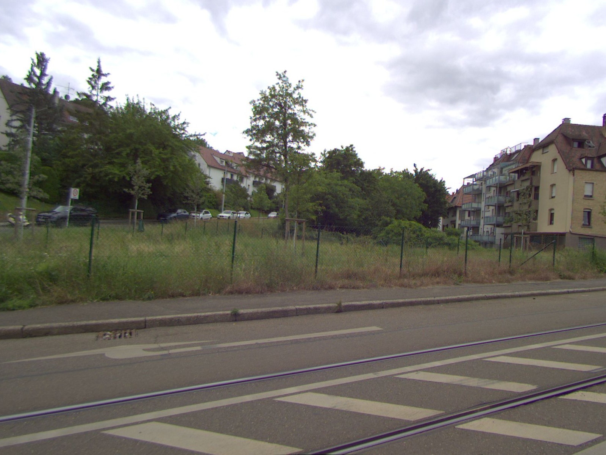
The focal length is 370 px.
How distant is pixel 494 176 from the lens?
56245 mm

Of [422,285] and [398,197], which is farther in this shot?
[398,197]

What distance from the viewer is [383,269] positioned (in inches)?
412

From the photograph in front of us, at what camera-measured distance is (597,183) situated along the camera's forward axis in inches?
1643

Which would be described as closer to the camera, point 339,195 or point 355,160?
point 339,195

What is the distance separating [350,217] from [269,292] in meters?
43.1

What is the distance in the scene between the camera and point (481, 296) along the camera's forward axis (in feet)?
29.2

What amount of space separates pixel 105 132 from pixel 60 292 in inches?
1369

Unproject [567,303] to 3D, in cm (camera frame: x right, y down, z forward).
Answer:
(573, 159, 780)

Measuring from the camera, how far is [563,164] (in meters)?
42.3

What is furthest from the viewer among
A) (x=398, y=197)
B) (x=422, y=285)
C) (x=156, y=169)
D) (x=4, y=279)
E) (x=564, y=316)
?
(x=398, y=197)

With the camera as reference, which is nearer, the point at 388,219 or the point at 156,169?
the point at 156,169

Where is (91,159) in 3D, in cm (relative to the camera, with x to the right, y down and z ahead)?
(-1983, -618, 3623)

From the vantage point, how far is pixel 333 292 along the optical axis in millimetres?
8224

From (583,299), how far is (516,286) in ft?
5.74

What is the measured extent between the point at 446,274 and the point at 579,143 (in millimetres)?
45920

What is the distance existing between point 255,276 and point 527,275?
944 centimetres

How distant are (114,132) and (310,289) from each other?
3692 centimetres

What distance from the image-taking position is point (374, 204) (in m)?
51.5

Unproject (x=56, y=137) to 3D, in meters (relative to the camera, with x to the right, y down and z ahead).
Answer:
(-25.80, -9.02, 40.52)

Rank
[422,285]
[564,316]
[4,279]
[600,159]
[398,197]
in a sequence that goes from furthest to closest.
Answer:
[398,197] > [600,159] > [422,285] > [4,279] > [564,316]

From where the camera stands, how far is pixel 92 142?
3815 cm

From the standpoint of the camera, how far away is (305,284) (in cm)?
898
